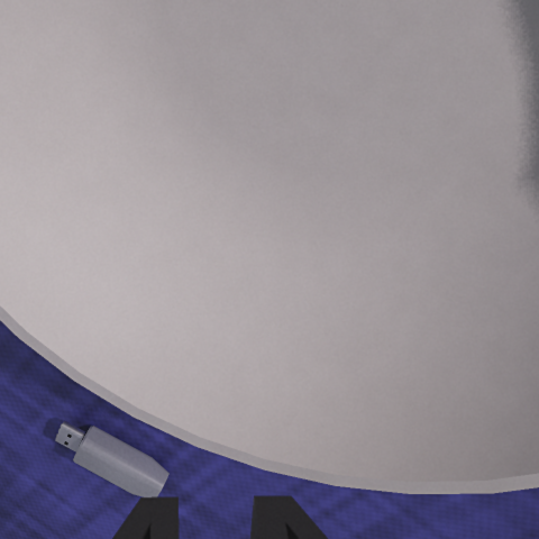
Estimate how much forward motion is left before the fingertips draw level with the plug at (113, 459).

7.6 centimetres

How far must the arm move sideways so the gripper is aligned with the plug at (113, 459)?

left 2.0 centimetres

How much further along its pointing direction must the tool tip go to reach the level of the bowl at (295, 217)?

6.5 centimetres

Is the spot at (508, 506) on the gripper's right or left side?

right

